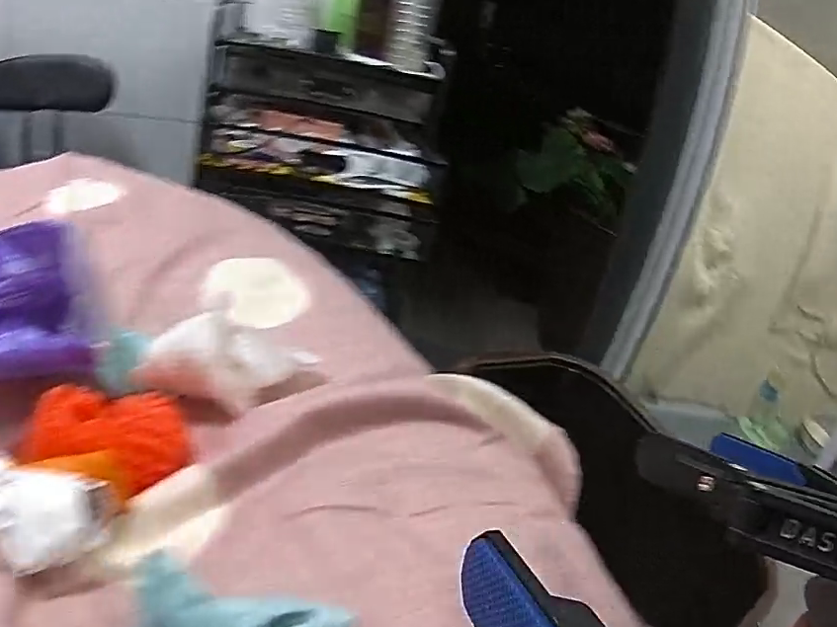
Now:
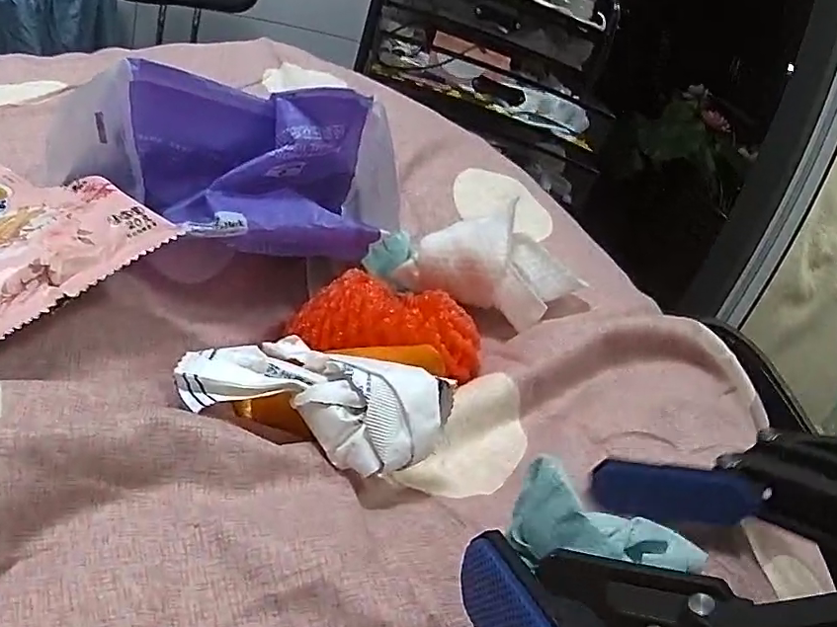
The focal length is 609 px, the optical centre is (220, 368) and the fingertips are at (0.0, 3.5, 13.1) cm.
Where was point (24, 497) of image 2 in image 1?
out of view
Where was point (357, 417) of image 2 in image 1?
[4, 526]
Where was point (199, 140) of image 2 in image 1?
out of view
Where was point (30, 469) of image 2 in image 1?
out of view
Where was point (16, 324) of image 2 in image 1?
out of view
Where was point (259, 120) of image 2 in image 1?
out of view
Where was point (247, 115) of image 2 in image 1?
out of view
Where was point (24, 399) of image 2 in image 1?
out of view
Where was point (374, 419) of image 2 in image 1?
[15, 526]
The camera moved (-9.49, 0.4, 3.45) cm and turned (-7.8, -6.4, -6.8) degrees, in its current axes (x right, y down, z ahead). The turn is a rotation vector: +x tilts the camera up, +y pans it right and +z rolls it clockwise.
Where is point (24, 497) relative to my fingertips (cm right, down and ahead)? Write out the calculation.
In image 1: out of view, so can't triangulate
Depth ≈ 14.6 cm
Right of the camera ≈ -5.0 cm
Down from the camera ≈ 3.2 cm
Offset = (right, down, depth) - fingertips = (-5.0, 3.2, 14.6) - (0.0, 3.5, 13.1) = (-5.0, -0.3, 1.5) cm
Between the fingers? no
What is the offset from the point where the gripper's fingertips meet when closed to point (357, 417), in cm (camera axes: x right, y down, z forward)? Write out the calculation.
In image 1: (4, 526)
Lens distortion: large, but it mostly cancels out here
Without the rotation = (4, 526) rotated by (7.8, 6.4, 6.8) degrees = (70, 415)
Disparity in x = 70 - 357 = -287 px
Pixels from centre = 70 - 220 = -150 px
Depth = (focal length * move right - pixels from centre * move ahead) / disparity = (609 * (-9.49) - (-150) * 3.45) / (-287) = (-5779.41 - (-517.5)) / (-287) = -5261.91 / (-287) = 18.3 cm
Right of the camera = (x - centre x) * depth / focal length = (357 - 220) * 18.3 / 609 = 4.1 cm
Down from the camera = (y - centre y) * depth / focal length = (417 - 368) * 18.3 / 609 = 1.5 cm
Offset = (right, down, depth) - fingertips = (4.1, 1.5, 18.3) - (0.0, 3.5, 13.1) = (4.1, -2.0, 5.2) cm
Between the fingers? no
